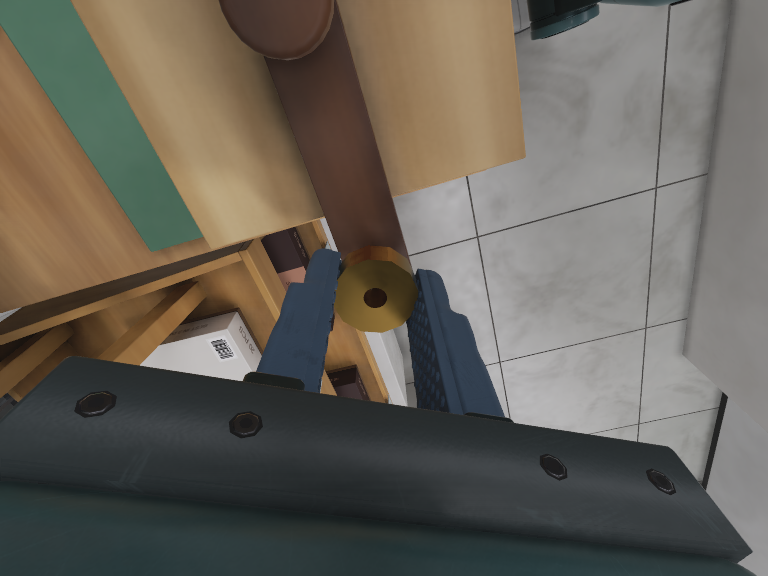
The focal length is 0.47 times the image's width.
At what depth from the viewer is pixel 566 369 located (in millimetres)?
1646

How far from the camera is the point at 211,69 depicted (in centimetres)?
14.3

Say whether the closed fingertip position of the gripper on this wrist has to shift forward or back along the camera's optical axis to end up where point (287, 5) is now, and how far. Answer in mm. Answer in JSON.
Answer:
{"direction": "back", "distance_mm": 48}

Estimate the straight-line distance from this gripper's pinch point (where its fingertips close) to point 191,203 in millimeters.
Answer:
90

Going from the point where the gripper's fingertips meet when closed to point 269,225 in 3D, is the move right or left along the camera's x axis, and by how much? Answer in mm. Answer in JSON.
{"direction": "left", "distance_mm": 49}

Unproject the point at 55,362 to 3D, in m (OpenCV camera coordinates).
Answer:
(-0.480, 0.109, 0.551)

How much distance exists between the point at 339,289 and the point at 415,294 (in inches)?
1.09

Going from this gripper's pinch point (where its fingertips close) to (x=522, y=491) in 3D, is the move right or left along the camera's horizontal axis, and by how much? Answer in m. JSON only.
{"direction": "right", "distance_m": 0.025}

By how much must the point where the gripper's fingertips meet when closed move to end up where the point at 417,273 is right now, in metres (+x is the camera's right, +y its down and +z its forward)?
(0.017, -0.003, -0.005)

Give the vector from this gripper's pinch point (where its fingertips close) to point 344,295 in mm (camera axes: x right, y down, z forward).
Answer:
(-11, 6, -15)

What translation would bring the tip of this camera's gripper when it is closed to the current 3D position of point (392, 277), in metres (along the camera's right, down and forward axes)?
(0.007, -0.001, -0.018)

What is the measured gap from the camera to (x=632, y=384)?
5.583 feet

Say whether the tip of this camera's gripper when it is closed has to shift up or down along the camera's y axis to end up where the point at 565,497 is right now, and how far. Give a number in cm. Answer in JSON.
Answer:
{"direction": "down", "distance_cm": 3.5}

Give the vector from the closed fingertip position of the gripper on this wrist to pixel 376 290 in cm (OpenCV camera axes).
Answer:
(0.1, 0.4, -0.1)

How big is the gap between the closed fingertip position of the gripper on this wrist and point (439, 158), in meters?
0.06

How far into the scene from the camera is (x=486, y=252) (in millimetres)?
1354

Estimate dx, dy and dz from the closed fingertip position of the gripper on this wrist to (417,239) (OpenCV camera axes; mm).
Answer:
(121, -167, 1170)

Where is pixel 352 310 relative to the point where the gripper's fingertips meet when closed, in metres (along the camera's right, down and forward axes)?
(-0.008, 0.011, -0.012)

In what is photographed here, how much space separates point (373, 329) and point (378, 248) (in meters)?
0.03
